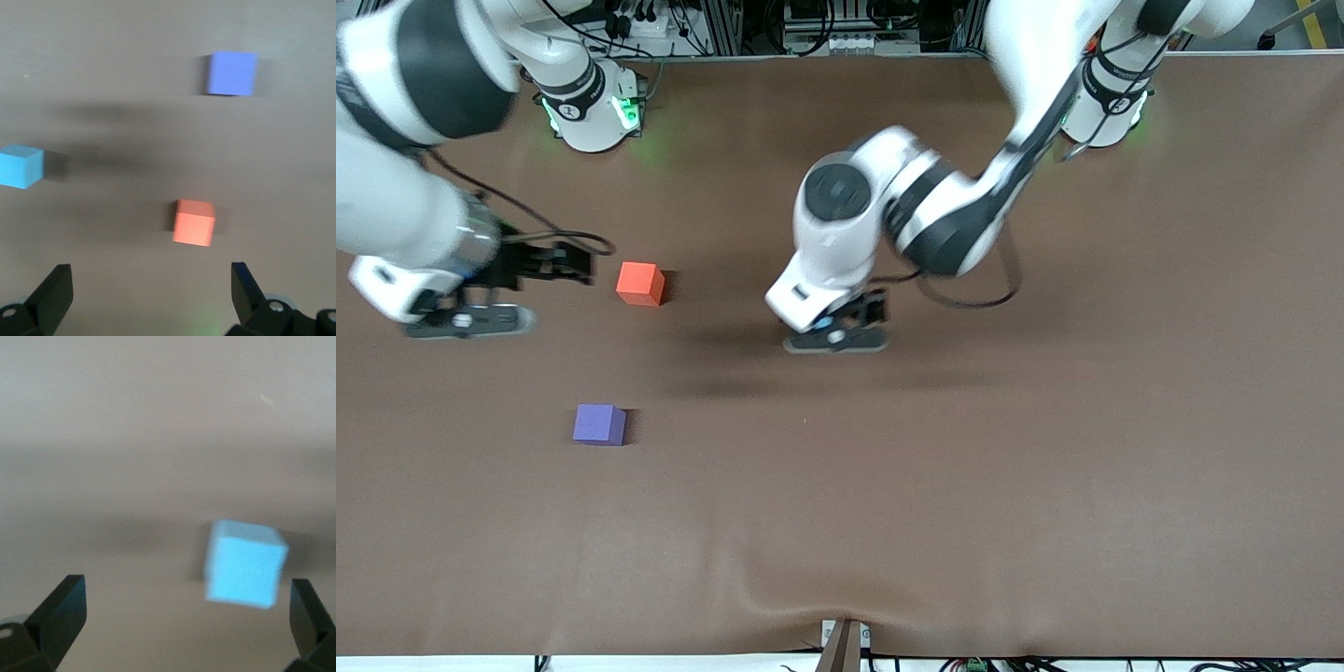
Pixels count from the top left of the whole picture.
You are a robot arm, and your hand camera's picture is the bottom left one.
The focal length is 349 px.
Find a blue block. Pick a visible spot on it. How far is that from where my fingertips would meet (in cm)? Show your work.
Where the fingertips would meet: pixel (188, 598), depth: about 16.4 cm
Blue block: pixel (245, 564), depth: about 31.0 cm
Ahead = object depth - fingertip depth = 31.0 - 16.4 = 14.6 cm
Right of the fingertips: about 4.2 cm
Down from the fingertips: about 2.5 cm
Distance = sqrt(ahead^2 + right^2 + down^2) = sqrt(14.6^2 + 4.2^2 + 2.5^2) = 15.4 cm
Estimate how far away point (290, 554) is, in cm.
36.9
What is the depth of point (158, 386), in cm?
34.6
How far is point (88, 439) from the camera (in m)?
0.351
